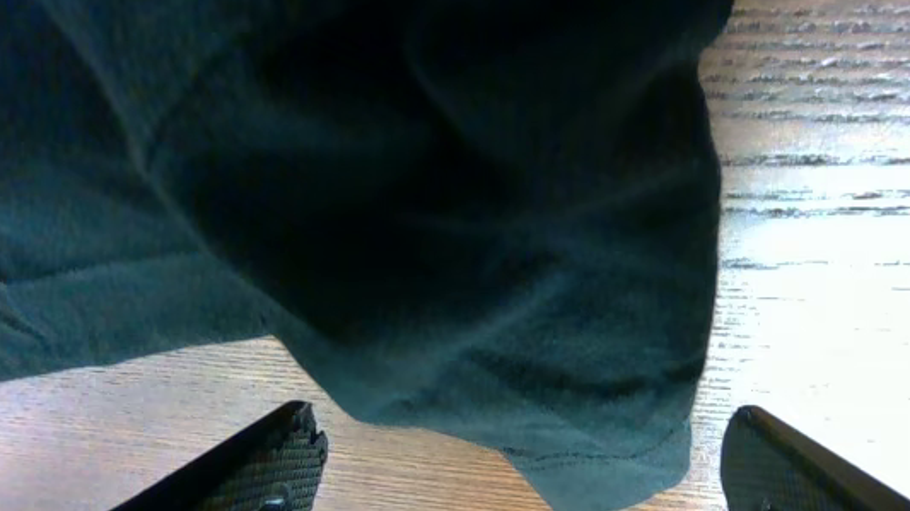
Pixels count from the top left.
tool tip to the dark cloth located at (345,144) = 0.056 m
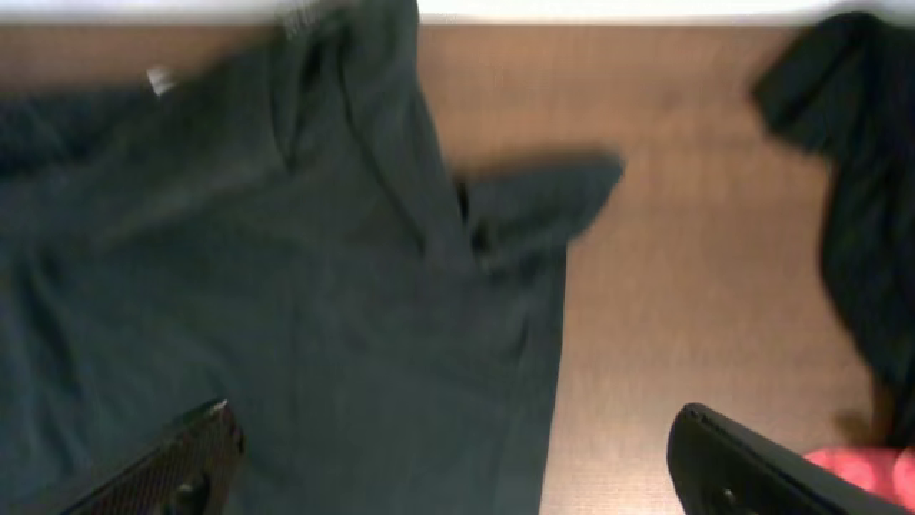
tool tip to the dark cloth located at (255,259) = 0.293 m
